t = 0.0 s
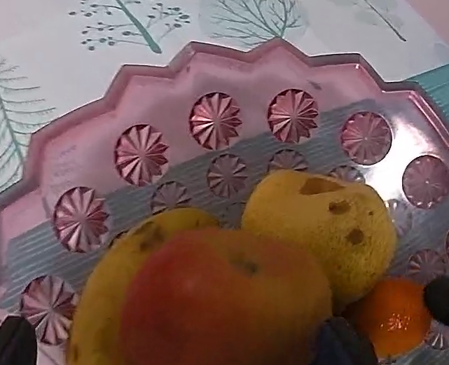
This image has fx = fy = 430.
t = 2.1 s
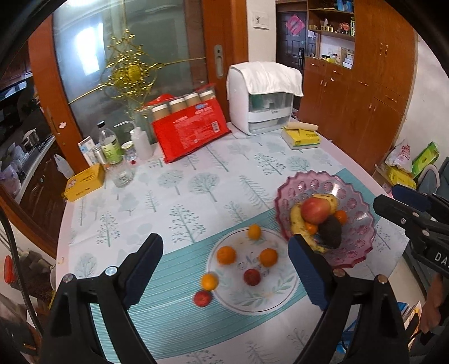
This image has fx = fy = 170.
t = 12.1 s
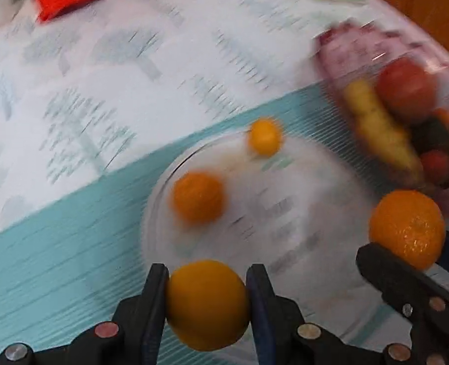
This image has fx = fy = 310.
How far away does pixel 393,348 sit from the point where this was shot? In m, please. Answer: 0.066 metres
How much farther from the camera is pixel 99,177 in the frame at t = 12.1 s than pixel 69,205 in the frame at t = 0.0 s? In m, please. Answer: 0.065 metres
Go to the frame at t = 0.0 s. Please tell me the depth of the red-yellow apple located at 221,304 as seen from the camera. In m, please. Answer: 0.120 metres
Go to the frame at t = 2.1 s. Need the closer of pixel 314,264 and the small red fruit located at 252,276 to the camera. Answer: Pixel 314,264
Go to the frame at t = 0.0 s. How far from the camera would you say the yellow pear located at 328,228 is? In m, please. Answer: 0.165 metres
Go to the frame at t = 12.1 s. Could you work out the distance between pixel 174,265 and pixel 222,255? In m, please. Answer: 0.036 metres
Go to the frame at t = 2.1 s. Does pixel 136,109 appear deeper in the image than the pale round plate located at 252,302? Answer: Yes
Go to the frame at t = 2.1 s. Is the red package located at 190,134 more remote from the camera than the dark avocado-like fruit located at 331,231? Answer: Yes
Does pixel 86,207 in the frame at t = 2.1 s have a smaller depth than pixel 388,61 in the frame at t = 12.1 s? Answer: No
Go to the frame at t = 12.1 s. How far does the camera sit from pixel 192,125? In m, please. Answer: 0.281 metres
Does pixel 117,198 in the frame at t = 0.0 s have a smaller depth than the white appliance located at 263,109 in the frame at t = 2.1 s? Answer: Yes
